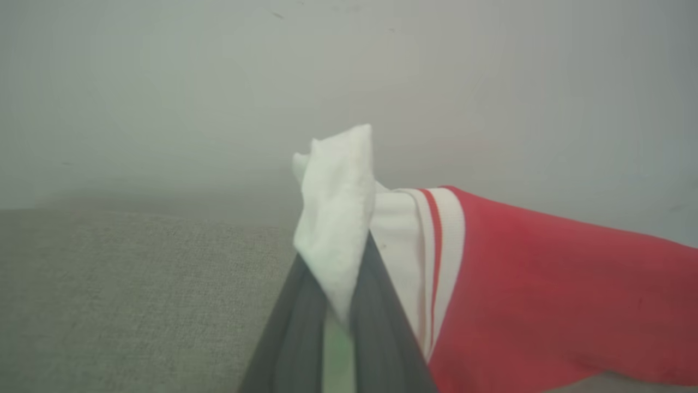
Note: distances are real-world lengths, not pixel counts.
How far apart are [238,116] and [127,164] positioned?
18.4 cm

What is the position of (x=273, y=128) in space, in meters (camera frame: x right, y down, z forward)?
(-0.092, -0.074, 0.336)

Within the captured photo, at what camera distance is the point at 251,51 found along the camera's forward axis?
28.4 centimetres

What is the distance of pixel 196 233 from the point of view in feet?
0.804

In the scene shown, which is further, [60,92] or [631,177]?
[631,177]

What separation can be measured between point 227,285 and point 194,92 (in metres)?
0.228

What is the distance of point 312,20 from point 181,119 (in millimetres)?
198

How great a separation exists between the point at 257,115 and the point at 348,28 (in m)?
0.145

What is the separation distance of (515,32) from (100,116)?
1.624 ft

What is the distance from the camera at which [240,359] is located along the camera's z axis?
0.547 feet

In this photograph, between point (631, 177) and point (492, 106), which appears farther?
point (631, 177)

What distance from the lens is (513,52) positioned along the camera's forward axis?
0.950ft

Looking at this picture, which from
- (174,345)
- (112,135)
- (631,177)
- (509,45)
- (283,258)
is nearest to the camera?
(174,345)

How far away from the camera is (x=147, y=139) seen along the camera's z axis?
34.1 centimetres

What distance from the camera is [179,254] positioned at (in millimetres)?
221

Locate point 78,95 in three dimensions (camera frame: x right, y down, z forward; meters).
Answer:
(-0.320, -0.110, 0.303)

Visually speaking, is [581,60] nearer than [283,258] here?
No

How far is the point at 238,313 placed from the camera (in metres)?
0.191

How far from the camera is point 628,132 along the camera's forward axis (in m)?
0.350

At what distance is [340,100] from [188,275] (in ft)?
0.774

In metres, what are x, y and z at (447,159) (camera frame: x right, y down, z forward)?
(0.140, -0.039, 0.369)

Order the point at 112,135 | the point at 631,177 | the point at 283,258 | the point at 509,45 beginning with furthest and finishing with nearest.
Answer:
1. the point at 631,177
2. the point at 112,135
3. the point at 509,45
4. the point at 283,258

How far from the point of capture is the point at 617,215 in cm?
44.6
